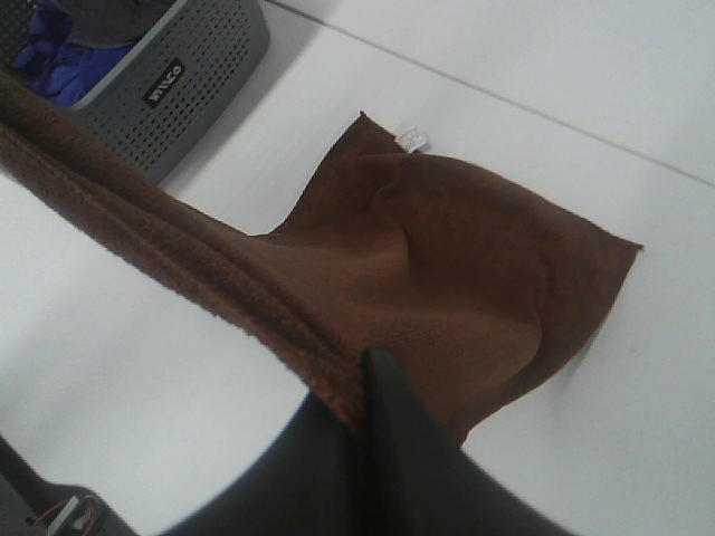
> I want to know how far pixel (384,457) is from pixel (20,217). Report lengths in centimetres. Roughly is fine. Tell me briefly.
Straight-line distance, pixel (384,457) to pixel (20,217): 68 centimetres.
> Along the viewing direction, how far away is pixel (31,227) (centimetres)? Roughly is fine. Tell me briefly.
Pixel (31,227) appears at a camera distance of 63 centimetres.
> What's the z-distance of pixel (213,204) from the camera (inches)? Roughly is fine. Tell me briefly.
The depth of pixel (213,204) is 24 inches.
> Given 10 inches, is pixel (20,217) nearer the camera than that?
nope
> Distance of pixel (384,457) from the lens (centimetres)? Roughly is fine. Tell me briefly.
Pixel (384,457) lies at roughly 8 centimetres from the camera.
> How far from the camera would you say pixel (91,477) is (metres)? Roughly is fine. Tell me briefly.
Relative to the camera, pixel (91,477) sits at a depth of 0.53 metres.
